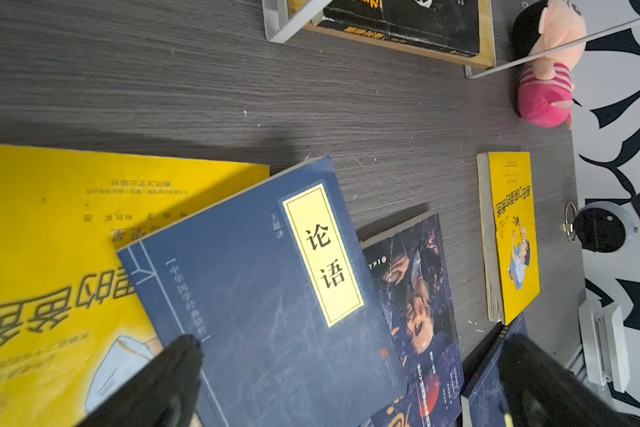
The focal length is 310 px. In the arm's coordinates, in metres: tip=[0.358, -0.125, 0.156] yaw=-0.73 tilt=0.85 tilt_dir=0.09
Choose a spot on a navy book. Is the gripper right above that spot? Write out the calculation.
Navy book: at (267, 295)
Spot straight below the gripper: (224, 288)
Error right in the picture ≈ 0.027 m
Error up in the picture ≈ -0.008 m
Picture right, in the arm's axes = (cos(yaw), sin(yaw)) = (cos(-0.73), sin(-0.73)) = (0.745, -0.667)
Picture up, in the arm's axes = (-sin(yaw), cos(yaw)) = (0.667, 0.745)
Move = error right × picture right + error up × picture up = 0.027 × (0.745, -0.667) + (-0.008) × (0.667, 0.745) = (0.015, -0.024) m
Target = tip + move = (0.358, -0.125) + (0.015, -0.024) = (0.373, -0.149) m
Distance to move = √(0.015² + (-0.024)²) = 0.028 m
Lined up (within 0.02 m)? 0.028 ≥ 0.02, so no
